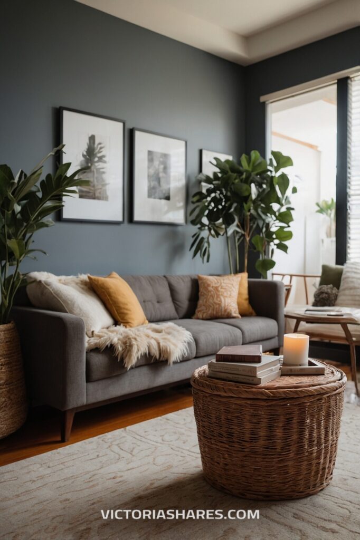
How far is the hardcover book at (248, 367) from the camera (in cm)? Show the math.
Endpoints: (208, 369), (280, 361)
Actual size ≈ 27.2 cm
Size in pixels = √((280 - 208)² + (369 - 361)²) = 72 px
Focal length ≈ 470 px
Distance from the camera = focal length · actual size / size in pixels = 470 · 27.2 / 72 = 177.6 cm
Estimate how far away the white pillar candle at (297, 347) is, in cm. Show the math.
Endpoints: (295, 333), (295, 366)
Actual size ≈ 13.5 cm
Size in pixels = 366 - 333 = 33 px
Distance from the camera = focal length · actual size / size in pixels = 470 · 13.5 / 33 = 192.3 cm
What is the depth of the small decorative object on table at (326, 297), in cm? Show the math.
Endpoints: (313, 295), (337, 295)
Actual size ≈ 20.6 cm
Size in pixels = 337 - 313 = 24 px
Distance from the camera = focal length · actual size / size in pixels = 470 · 20.6 / 24 = 403.4 cm
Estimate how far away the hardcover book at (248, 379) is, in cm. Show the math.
Endpoints: (207, 376), (280, 374)
Actual size ≈ 27.3 cm
Size in pixels = √((280 - 207)² + (376 - 374)²) = 73 px
Distance from the camera = focal length · actual size / size in pixels = 470 · 27.3 / 73 = 175.8 cm
